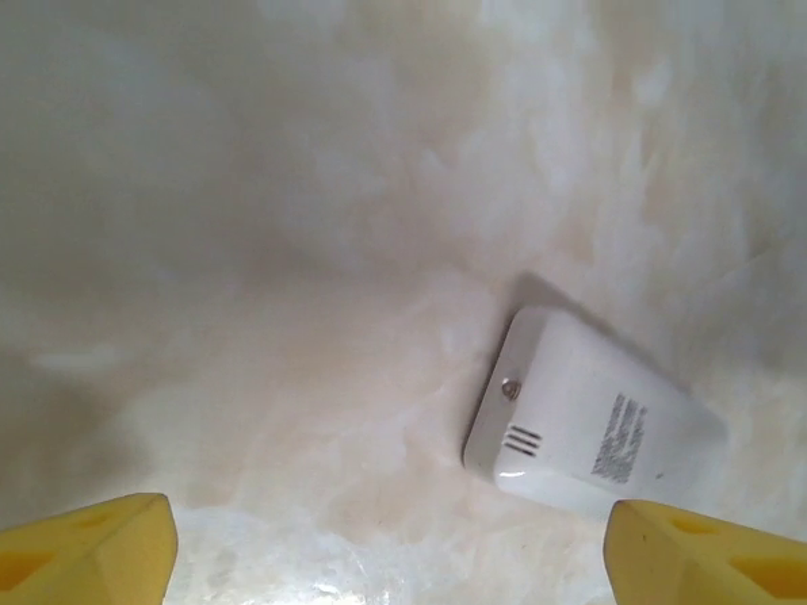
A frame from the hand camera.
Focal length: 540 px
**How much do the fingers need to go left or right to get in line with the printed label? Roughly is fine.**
Just about 7 cm to the right.

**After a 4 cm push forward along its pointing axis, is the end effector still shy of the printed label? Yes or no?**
yes

